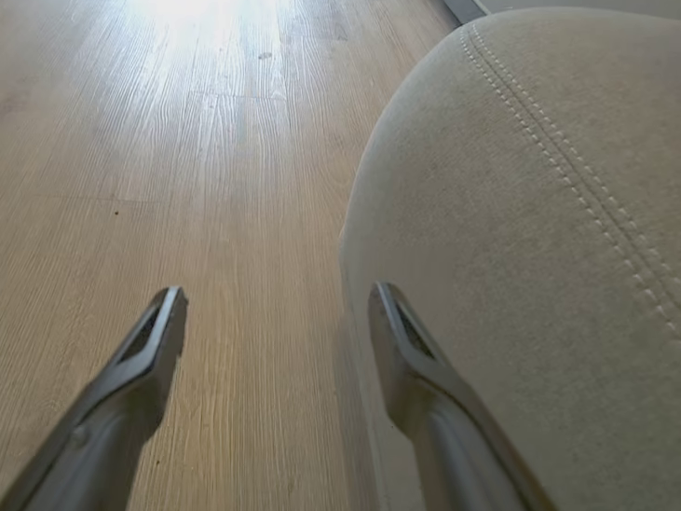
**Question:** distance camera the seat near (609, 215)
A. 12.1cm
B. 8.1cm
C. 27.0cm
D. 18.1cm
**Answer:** D

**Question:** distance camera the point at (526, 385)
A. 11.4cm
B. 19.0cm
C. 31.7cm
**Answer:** B

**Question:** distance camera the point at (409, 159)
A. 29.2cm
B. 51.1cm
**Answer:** A

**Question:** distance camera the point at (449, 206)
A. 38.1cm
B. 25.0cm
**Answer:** B

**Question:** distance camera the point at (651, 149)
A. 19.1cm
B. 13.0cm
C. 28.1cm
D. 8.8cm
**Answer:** A

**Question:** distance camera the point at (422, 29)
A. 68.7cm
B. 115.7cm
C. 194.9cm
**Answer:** B

